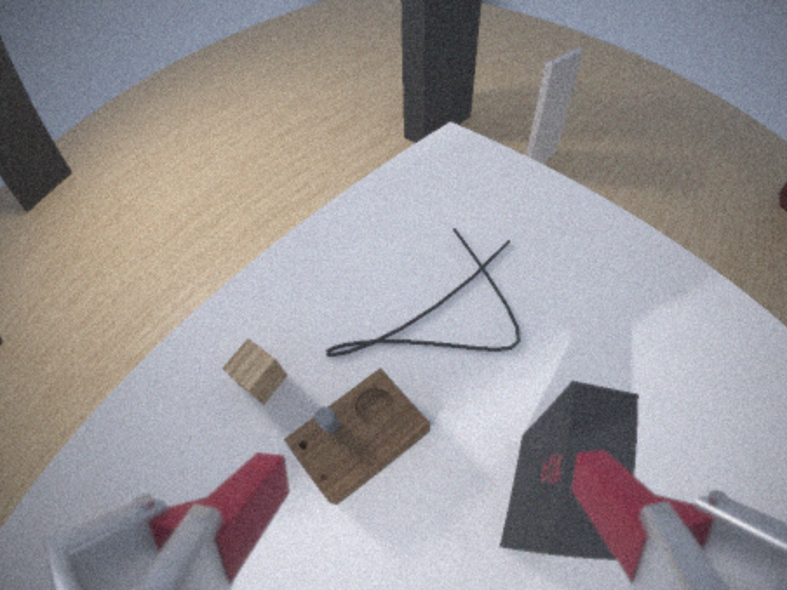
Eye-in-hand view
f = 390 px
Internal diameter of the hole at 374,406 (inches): 1.0 inches
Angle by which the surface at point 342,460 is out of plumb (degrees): 90 deg
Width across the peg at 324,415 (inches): 0.4 inches
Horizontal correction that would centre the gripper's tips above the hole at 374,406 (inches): 2.7 inches
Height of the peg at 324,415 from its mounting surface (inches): 0.7 inches
